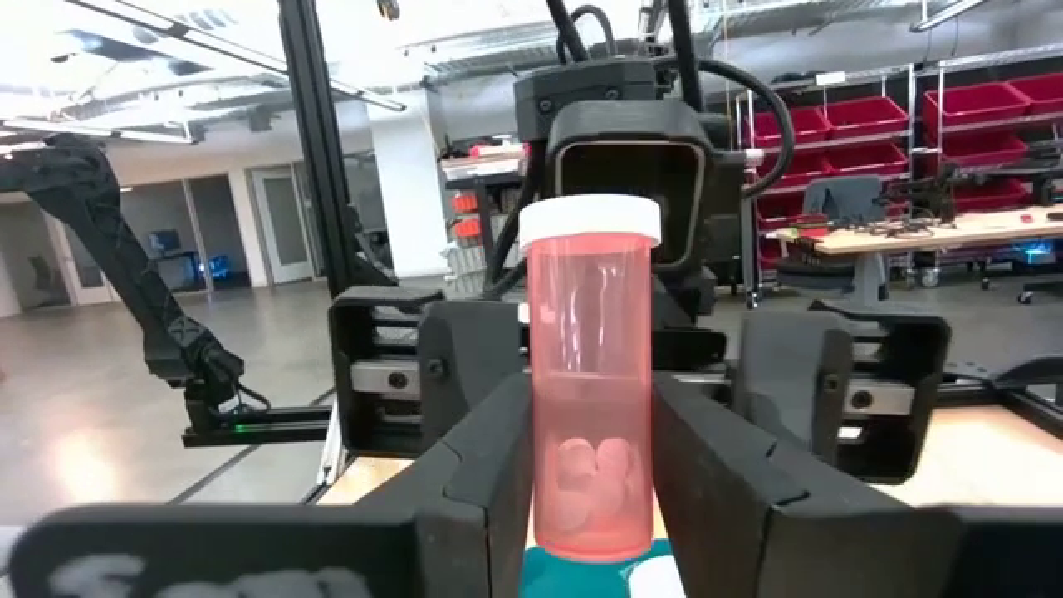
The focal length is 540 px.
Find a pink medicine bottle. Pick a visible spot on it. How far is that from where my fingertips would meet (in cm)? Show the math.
Where the fingertips would meet: pixel (586, 392), depth ≈ 10.9 cm
Pink medicine bottle: pixel (588, 233), depth ≈ 8.8 cm
Forward = object depth - fingertip depth = 8.8 - 10.9 = -2.1 cm
Right of the fingertips ≈ -0.2 cm
Down from the fingertips ≈ -3.0 cm
Straight-line distance = √(forward² + right² + down²) = √((-2.1)² + (-0.2)² + (-3.0)²) = 3.7 cm
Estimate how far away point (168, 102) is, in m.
4.930
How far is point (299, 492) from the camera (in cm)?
227.3
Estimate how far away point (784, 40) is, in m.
4.681
